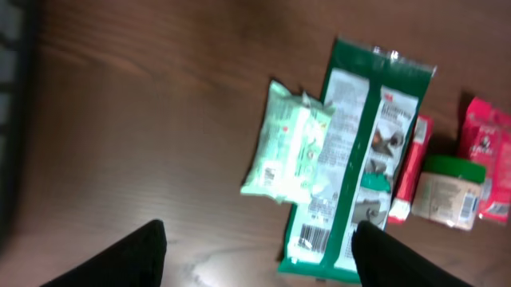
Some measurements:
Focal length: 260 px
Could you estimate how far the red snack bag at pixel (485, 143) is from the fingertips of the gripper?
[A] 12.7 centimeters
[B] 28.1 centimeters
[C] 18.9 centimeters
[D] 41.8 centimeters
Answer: [D] 41.8 centimeters
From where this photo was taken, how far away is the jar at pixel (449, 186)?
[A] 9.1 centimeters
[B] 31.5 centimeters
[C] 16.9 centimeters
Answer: [B] 31.5 centimeters
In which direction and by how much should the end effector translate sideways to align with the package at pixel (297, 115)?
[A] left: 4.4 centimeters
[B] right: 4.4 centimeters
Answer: [B] right: 4.4 centimeters
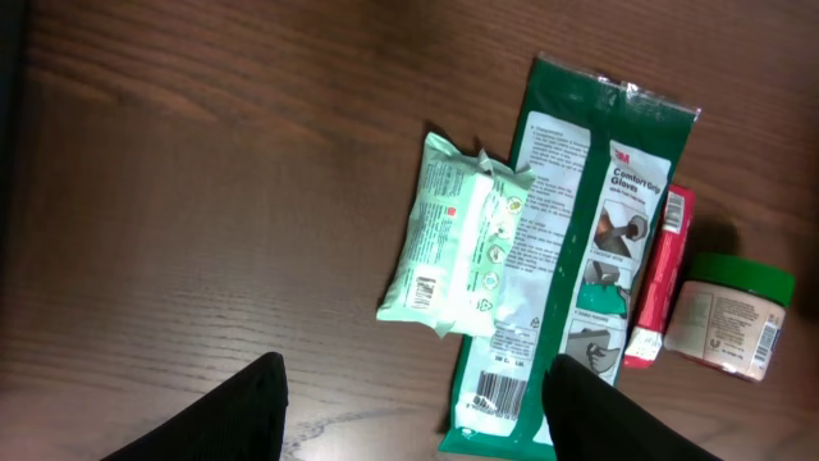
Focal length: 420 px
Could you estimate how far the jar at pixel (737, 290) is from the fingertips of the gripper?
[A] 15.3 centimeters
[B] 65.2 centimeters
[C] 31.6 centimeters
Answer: [C] 31.6 centimeters
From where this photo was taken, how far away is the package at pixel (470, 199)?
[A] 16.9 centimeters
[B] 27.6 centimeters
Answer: [B] 27.6 centimeters
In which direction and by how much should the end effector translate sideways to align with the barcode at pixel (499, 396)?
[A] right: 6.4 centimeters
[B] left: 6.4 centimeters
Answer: [A] right: 6.4 centimeters
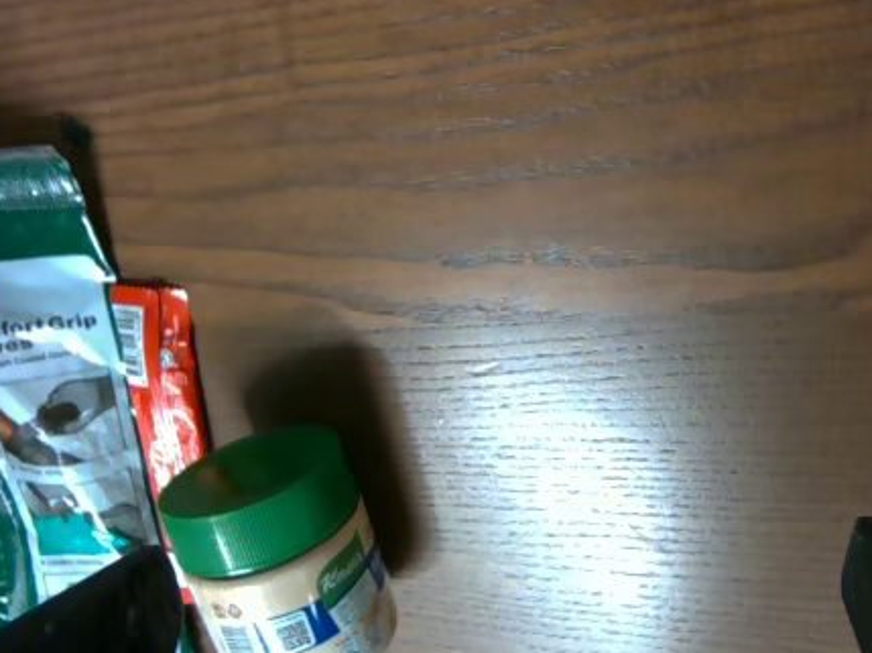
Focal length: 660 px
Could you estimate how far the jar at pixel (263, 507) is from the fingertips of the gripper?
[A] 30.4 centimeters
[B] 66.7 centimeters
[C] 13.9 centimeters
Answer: [C] 13.9 centimeters
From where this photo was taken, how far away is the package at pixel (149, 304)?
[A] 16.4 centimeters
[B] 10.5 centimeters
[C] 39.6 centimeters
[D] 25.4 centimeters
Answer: [D] 25.4 centimeters
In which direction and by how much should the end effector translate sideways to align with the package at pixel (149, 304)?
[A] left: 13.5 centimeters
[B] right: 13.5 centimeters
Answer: [A] left: 13.5 centimeters
